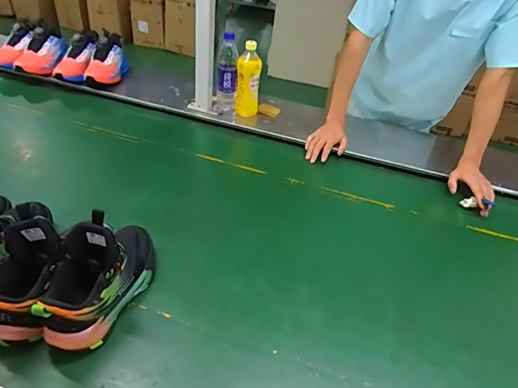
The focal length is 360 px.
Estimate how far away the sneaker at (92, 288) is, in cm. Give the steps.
Edges: (128, 225), (70, 351)
Real size across the view ≈ 21.5 cm
Size in the image = sqrt((128 - 70)^2 + (351 - 225)^2) = 139 px
Depth = focal length * real size / size in the image = 360 * 21.5 / 139 = 55.7 cm
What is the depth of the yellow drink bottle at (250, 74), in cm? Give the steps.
Edges: (250, 39), (247, 117)
Real size across the view ≈ 23.4 cm
Size in the image = sqrt((250 - 247)^2 + (117 - 39)^2) = 78 px
Depth = focal length * real size / size in the image = 360 * 23.4 / 78 = 108.0 cm
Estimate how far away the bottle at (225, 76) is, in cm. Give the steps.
Edges: (230, 30), (223, 111)
Real size across the view ≈ 24.7 cm
Size in the image = sqrt((230 - 223)^2 + (111 - 30)^2) = 81 px
Depth = focal length * real size / size in the image = 360 * 24.7 / 81 = 109.8 cm
